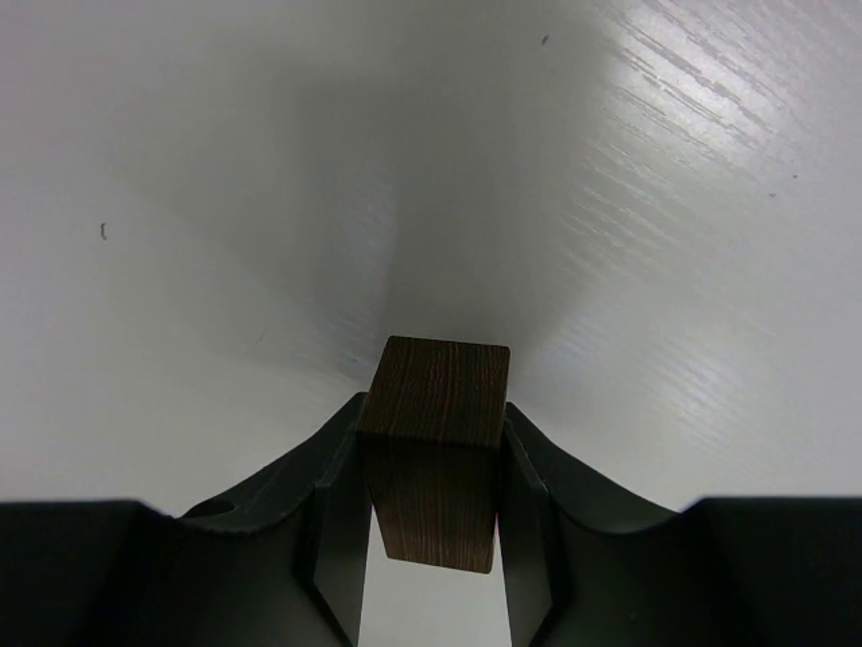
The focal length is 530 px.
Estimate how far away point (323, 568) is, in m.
0.08
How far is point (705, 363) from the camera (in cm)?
14.3
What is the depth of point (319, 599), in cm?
7.6
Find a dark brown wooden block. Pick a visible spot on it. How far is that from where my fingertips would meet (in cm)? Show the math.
Where the fingertips would meet: at (430, 407), depth ≈ 14.9 cm
Dark brown wooden block: at (435, 403), depth ≈ 11.2 cm
Ahead = object depth − fingertip depth = 11.2 − 14.9 = -3.7 cm
Right of the fingertips ≈ 0.2 cm
Down from the fingertips ≈ -0.6 cm
Distance = √(ahead² + right² + down²) = √((-3.7)² + 0.2² + (-0.6)²) = 3.8 cm
